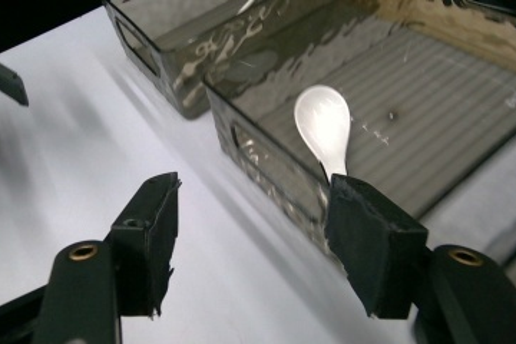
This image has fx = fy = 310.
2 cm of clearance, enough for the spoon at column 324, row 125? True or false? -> False
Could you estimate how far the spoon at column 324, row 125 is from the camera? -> That's 24.4 cm.
